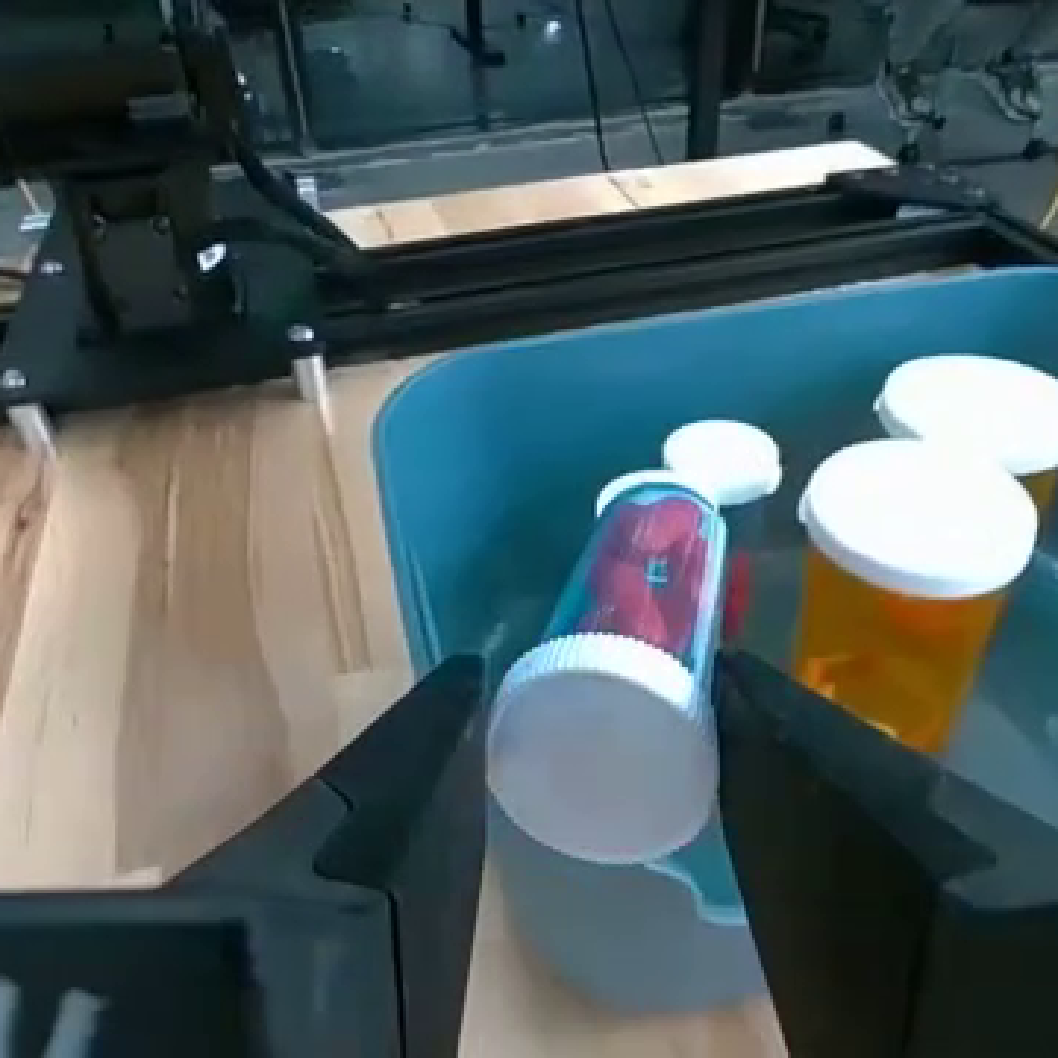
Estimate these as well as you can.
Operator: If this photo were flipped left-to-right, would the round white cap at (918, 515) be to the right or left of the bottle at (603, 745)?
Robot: left
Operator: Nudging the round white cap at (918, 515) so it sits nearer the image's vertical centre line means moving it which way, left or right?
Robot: left
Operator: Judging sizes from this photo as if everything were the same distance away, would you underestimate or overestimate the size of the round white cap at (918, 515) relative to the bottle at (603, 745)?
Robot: underestimate
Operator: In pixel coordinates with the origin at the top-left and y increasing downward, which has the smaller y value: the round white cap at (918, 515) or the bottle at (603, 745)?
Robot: the round white cap
